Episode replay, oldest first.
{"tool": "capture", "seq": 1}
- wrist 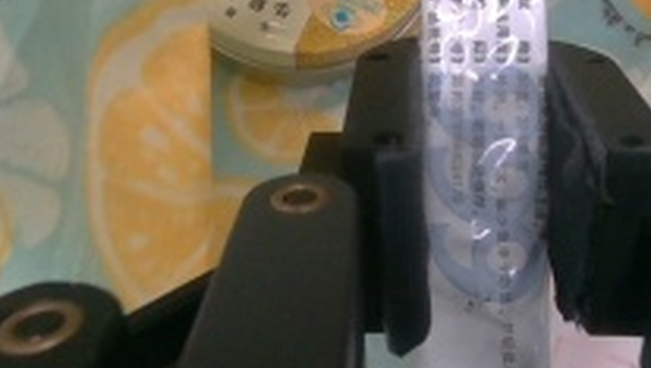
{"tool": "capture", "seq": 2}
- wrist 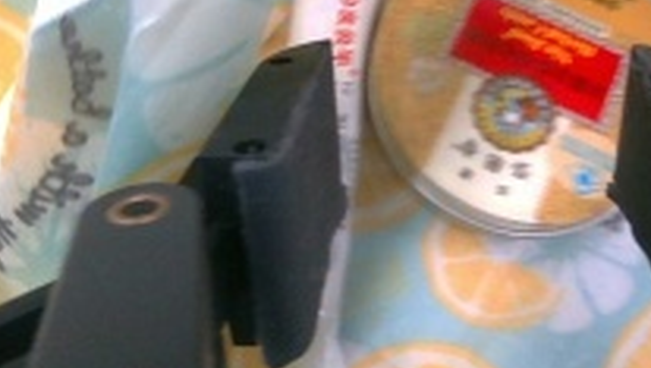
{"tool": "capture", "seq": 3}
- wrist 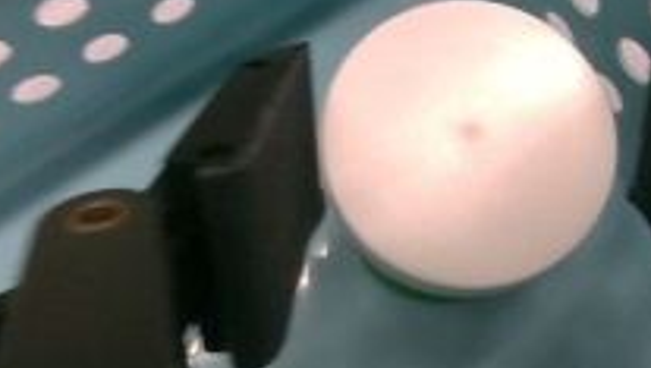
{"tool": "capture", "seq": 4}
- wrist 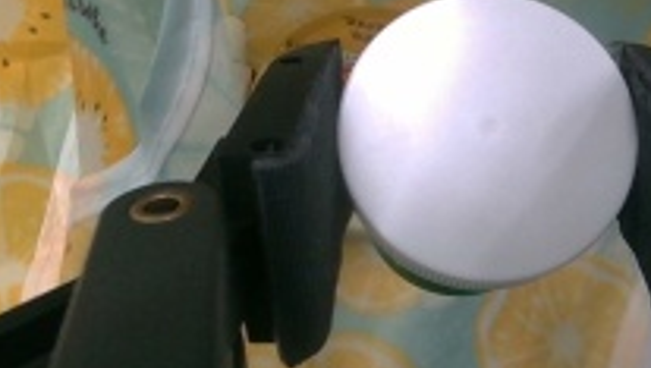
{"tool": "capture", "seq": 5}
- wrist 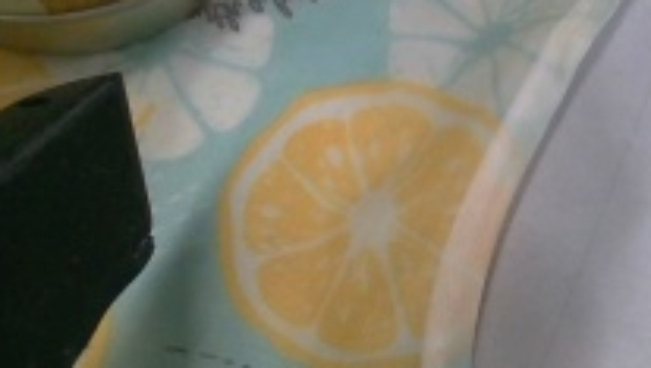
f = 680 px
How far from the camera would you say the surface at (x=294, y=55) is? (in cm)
13 cm.
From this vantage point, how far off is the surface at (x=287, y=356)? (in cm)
11 cm.
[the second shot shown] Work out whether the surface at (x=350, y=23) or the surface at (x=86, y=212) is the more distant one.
The surface at (x=350, y=23).
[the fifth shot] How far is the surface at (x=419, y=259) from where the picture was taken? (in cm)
11 cm.
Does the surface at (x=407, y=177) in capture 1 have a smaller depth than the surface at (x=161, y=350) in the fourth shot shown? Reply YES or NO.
NO.
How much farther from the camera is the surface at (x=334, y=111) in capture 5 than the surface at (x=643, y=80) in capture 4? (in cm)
4 cm.
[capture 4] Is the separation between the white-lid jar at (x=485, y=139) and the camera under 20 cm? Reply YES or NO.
YES.
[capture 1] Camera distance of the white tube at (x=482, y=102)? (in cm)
8 cm.
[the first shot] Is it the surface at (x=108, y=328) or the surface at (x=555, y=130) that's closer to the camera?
The surface at (x=108, y=328).
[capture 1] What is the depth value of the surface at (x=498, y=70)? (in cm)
8 cm.
